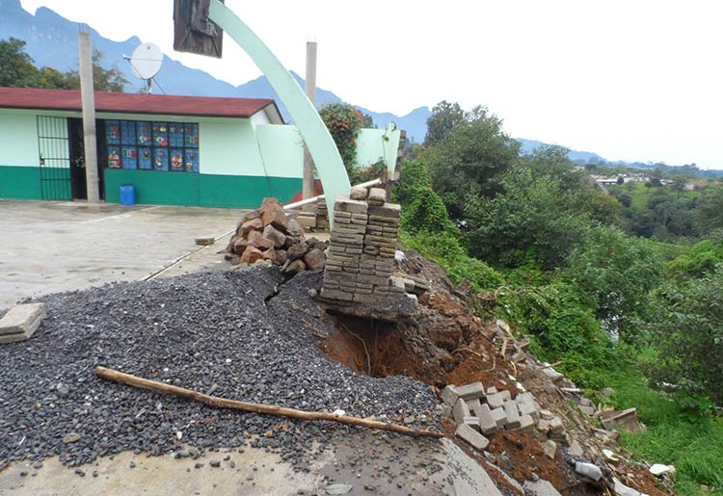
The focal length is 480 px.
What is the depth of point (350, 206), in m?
5.08
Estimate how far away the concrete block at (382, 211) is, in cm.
512.5
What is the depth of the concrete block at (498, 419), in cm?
402.3
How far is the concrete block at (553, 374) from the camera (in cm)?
747.7
